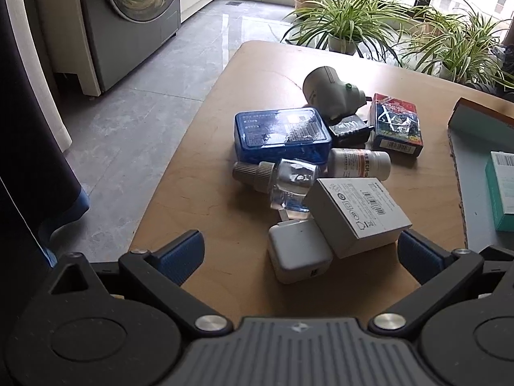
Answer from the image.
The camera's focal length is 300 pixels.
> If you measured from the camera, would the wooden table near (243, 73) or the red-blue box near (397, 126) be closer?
The red-blue box.
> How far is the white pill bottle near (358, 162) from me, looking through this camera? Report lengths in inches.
10.7 inches.
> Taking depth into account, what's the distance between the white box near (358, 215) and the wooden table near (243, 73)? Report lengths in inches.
11.1 inches.
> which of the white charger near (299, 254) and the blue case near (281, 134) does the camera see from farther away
The blue case.
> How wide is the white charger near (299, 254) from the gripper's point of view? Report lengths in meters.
0.042 meters.
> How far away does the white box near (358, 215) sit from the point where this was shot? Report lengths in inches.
8.3 inches.
